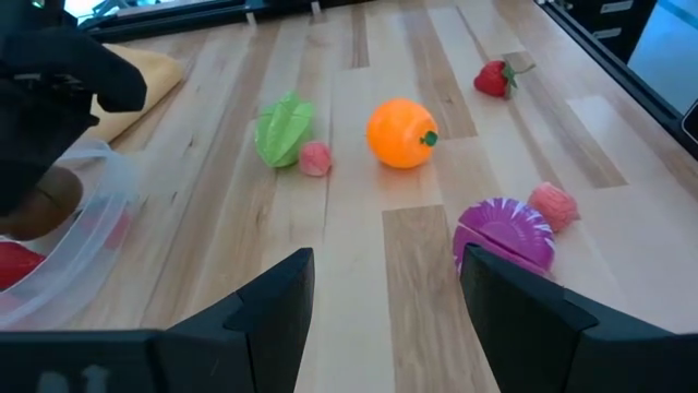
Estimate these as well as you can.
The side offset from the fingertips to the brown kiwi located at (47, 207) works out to 24.7 centimeters to the left.
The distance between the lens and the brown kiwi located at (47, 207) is 27.1 centimeters.
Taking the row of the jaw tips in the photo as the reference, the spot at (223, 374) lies below it.
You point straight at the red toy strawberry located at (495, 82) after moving 12.3 centimeters to the right and 4.7 centimeters up.
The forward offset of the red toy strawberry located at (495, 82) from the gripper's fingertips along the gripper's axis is 25.2 centimeters.
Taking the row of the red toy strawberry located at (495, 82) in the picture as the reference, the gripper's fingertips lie below it.
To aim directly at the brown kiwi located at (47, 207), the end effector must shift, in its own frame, down.
